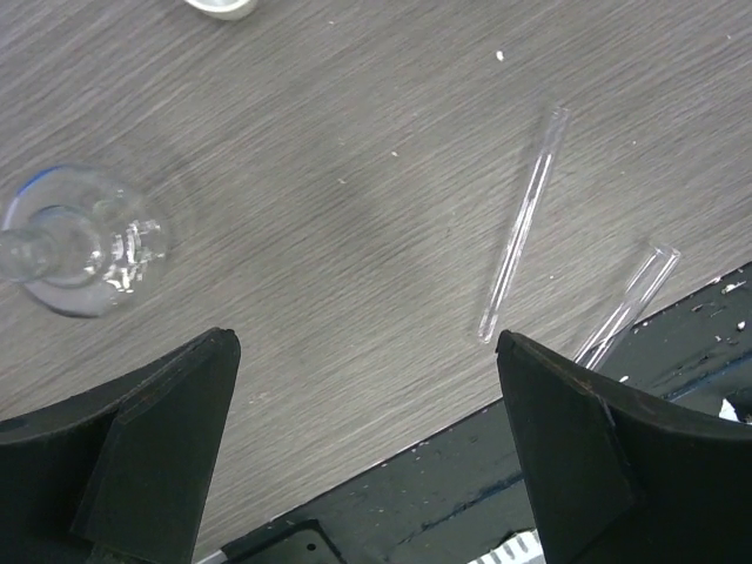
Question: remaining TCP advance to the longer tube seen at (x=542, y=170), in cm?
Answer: 14.6

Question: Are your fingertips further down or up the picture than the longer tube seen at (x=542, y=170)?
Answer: down

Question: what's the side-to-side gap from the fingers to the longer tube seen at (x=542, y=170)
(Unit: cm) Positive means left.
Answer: -10.3

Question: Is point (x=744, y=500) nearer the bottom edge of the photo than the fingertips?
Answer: yes

